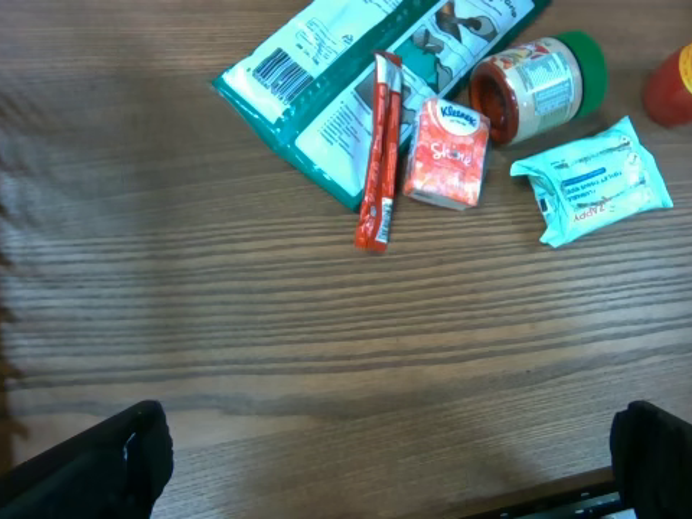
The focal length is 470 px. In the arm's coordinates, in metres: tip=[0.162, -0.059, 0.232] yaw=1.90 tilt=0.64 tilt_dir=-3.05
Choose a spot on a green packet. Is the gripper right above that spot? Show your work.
Green packet: pixel (299, 87)
Going straight down, the gripper lands at: (334, 360)
Gap right in the image ≈ -0.034 m
Gap up in the image ≈ 0.199 m
Image right, in the arm's axes = (cos(yaw), sin(yaw)) = (cos(1.90), sin(1.90)) = (-0.323, 0.946)
Image up, in the arm's axes = (-sin(yaw), cos(yaw)) = (-0.946, -0.323)
Move = gap right · image right + gap up · image up = -0.034 · (-0.323, 0.946) + 0.199 · (-0.946, -0.323) = (-0.177, -0.096) m
Target = tip + move = (0.162, -0.059) + (-0.177, -0.096) = (-0.015, -0.155) m
Length of the move = √((-0.177)² + (-0.096)²) = 0.201 m
Lined up (within 0.02 m)? 0.201 ≥ 0.02, so no
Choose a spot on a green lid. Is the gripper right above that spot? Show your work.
Green lid: pixel (577, 41)
Going straight down, the gripper lands at: (334, 360)
Gap right in the image ≈ 0.166 m
Gap up in the image ≈ 0.234 m
Image right, in the arm's axes = (cos(yaw), sin(yaw)) = (cos(1.90), sin(1.90)) = (-0.323, 0.946)
Image up, in the arm's axes = (-sin(yaw), cos(yaw)) = (-0.946, -0.323)
Move = gap right · image right + gap up · image up = 0.166 · (-0.323, 0.946) + 0.234 · (-0.946, -0.323) = (-0.275, 0.081) m
Target = tip + move = (0.162, -0.059) + (-0.275, 0.081) = (-0.113, 0.022) m
Length of the move = √((-0.275)² + 0.081²) = 0.287 m
Lined up (within 0.02 m)? 0.287 ≥ 0.02, so no
